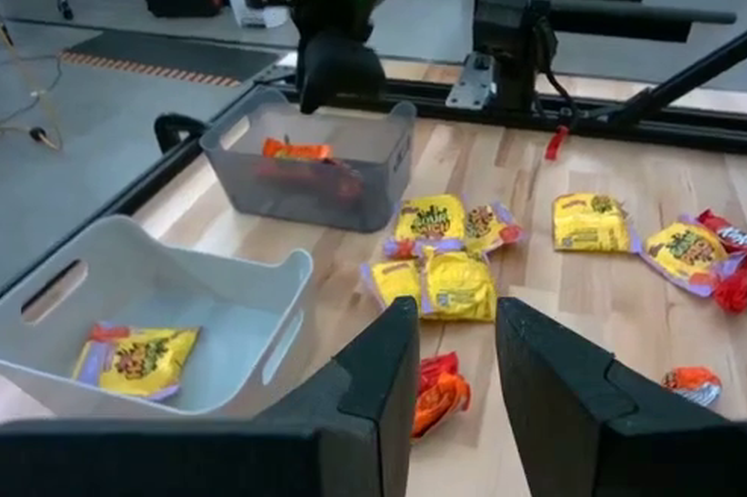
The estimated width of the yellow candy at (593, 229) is 70 millimeters.
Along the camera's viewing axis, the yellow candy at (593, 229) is 469 millimeters out.
